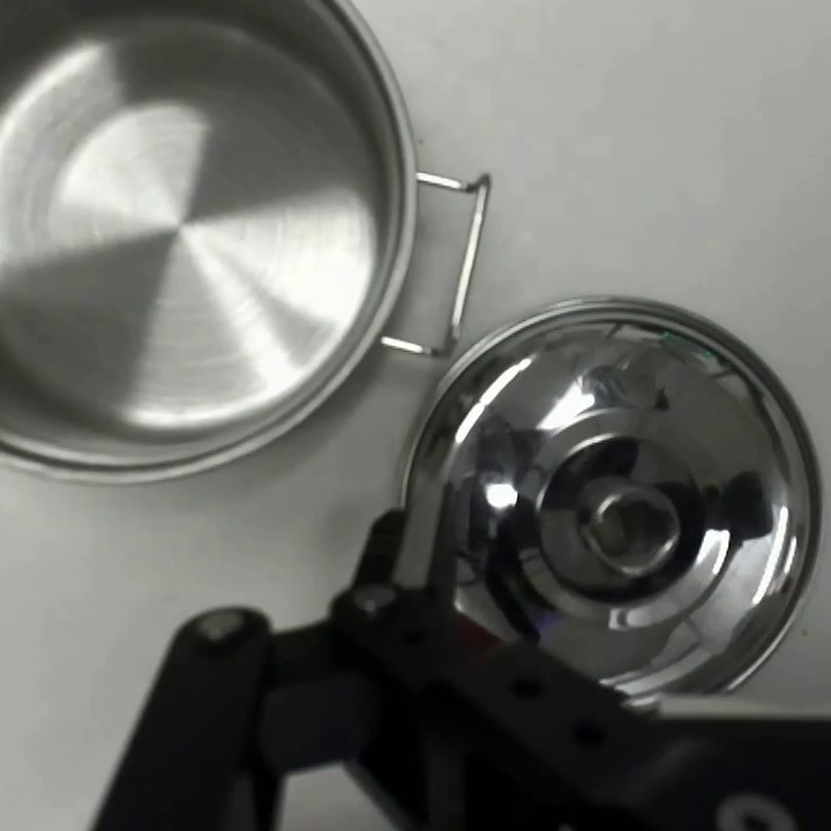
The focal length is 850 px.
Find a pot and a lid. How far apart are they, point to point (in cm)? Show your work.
Pot: at (109, 177), depth ≈ 17.7 cm
Lid: at (611, 483), depth ≈ 18.5 cm
Gap in the image plane ≈ 12.4 cm
Depth gap = 18.5 - 17.7 = 0.8 cm
Total distance = √(gap in the image plane² + depth gap²) = √(12.4² + 0.8²) = 12.4 cm
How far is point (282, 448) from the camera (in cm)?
18.3
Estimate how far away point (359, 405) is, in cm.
18.5
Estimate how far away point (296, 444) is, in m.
0.183
